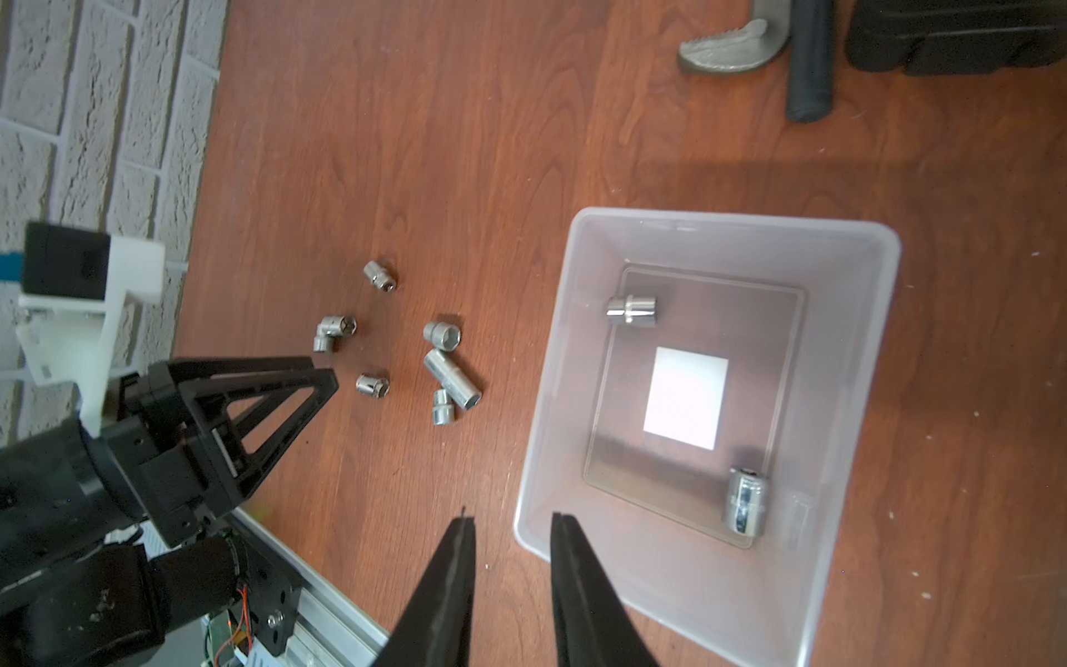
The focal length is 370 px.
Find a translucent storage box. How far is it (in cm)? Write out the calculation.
Location: (855, 242)
Edges: (659, 623), (740, 215)
Size in the image = √((740 - 659)² + (623 - 215)²) = 416 px
Real size ≈ 14.5 cm
Distance from the camera = focal length × real size / size in the image = 370 × 14.5 / 416 = 12.9 cm
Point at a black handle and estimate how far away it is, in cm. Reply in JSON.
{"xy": [812, 69], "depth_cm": 18.0}
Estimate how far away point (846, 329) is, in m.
0.134
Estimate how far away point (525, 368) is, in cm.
25.1
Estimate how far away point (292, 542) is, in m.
0.354
